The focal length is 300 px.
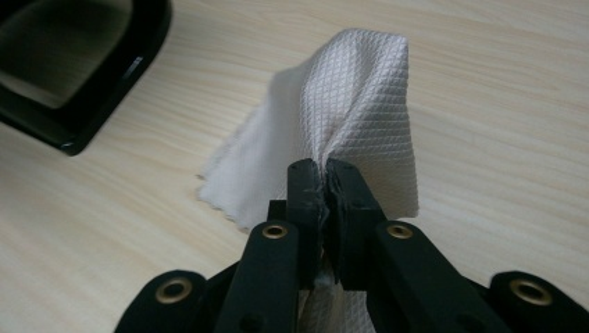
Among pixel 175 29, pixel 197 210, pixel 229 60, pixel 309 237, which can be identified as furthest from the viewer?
pixel 175 29

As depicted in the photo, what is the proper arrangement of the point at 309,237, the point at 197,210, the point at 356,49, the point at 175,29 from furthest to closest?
1. the point at 175,29
2. the point at 197,210
3. the point at 356,49
4. the point at 309,237

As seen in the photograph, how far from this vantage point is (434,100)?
0.227m

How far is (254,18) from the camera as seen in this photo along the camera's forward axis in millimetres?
294

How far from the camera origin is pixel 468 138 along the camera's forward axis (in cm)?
21.1

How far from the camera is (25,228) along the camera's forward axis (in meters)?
0.233

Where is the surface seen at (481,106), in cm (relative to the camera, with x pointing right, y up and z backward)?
(13.7, 4.4, -22.0)

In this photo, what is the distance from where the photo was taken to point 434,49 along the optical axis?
9.73 inches

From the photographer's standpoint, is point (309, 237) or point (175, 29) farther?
point (175, 29)

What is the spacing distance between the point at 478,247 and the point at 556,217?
5.1cm

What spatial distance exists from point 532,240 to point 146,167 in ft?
0.890

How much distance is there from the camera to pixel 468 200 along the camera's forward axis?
19.4 cm

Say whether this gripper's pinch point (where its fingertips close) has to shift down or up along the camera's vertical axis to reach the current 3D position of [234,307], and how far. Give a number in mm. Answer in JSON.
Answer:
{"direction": "down", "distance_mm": 17}

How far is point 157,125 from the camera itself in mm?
256

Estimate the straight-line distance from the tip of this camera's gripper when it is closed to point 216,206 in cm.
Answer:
12.6

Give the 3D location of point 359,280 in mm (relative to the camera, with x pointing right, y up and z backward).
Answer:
(17, -29, -77)

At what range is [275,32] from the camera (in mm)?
282

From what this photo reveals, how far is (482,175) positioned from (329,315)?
162mm

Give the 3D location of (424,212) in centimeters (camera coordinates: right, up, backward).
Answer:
(8.4, -3.0, -19.5)

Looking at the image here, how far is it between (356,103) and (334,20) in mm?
199

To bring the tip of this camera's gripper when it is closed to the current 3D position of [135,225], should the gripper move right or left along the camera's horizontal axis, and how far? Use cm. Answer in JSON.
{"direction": "left", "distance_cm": 12.5}

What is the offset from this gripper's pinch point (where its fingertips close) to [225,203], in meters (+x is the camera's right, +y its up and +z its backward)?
(-0.058, -0.020, -0.104)

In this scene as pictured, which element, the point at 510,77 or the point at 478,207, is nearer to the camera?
the point at 478,207

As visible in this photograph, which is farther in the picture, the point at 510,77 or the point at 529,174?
the point at 510,77

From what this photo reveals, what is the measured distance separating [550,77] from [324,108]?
0.208 meters

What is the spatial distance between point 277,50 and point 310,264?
0.233 meters

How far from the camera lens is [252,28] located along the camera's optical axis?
0.949 feet
